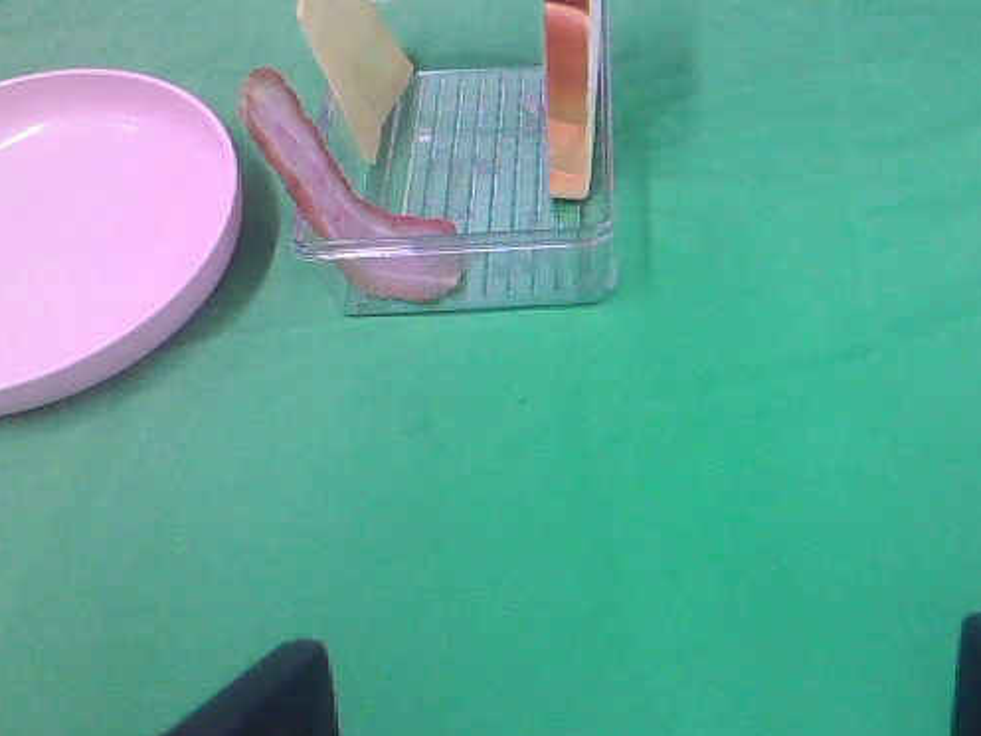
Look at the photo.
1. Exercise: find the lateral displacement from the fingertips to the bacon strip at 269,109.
13.1 cm left
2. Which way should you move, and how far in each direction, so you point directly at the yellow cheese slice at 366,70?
11.7 cm left and 6.7 cm up
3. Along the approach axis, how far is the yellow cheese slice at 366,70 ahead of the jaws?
41.2 cm
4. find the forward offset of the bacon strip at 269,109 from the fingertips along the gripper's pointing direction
30.4 cm
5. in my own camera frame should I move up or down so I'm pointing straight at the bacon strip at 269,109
up
